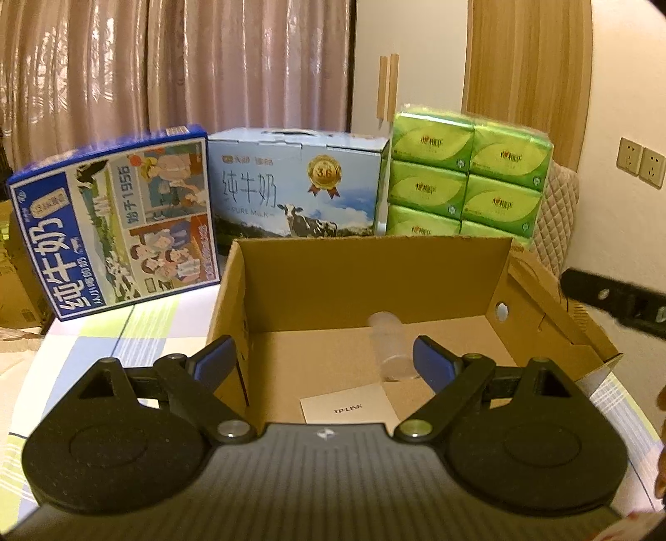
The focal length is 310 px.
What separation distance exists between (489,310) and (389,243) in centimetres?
20.0

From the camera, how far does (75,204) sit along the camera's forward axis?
280 mm

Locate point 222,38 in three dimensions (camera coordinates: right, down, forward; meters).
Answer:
(-0.428, -0.939, 0.992)

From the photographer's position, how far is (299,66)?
1086mm

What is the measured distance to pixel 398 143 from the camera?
1.523 ft

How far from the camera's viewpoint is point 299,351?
0.346 m

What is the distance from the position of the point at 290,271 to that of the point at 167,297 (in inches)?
8.58

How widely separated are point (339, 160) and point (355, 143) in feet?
0.117

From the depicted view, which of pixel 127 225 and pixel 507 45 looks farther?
pixel 507 45

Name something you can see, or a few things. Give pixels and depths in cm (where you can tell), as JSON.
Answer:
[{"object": "clear plastic cup", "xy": [389, 348]}, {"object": "light blue milk carton", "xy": [296, 195], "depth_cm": 41.8}, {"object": "open cardboard box", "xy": [366, 274], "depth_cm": 33.6}, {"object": "white TP-LINK card", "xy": [349, 409], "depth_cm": 28.4}]

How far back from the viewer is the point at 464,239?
32.8cm

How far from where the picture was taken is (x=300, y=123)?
1.202 m

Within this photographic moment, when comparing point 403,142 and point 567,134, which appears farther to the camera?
point 567,134

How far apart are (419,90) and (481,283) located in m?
0.576

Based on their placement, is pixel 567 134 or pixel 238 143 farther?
pixel 567 134

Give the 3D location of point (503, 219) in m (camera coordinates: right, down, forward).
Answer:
(0.291, -0.073, 0.443)

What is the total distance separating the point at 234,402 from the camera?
23.4 cm

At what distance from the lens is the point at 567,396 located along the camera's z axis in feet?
0.202
